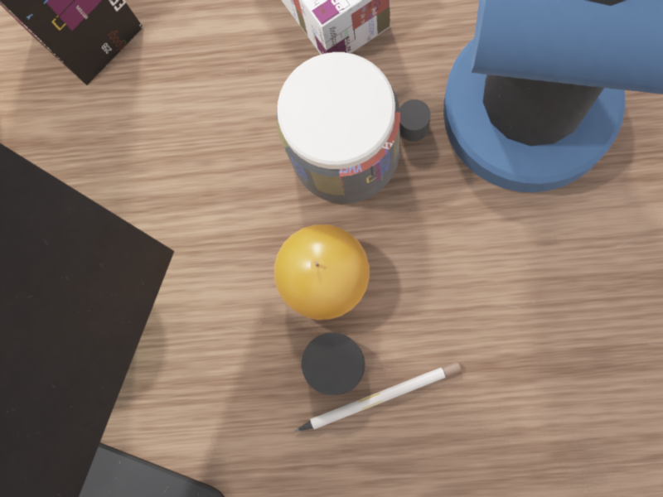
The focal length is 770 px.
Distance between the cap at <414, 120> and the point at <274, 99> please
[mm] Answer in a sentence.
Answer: The real-world distance between the cap at <414, 120> and the point at <274, 99> is approximately 124mm.
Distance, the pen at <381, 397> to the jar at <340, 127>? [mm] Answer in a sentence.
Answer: The segment joining the pen at <381, 397> and the jar at <340, 127> has a length of 209mm.
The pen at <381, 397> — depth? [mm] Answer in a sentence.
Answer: From the lens, the pen at <381, 397> is about 594mm away.
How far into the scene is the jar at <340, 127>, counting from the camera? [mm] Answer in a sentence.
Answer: The jar at <340, 127> appears at a camera distance of 533mm.
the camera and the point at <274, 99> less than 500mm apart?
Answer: No.
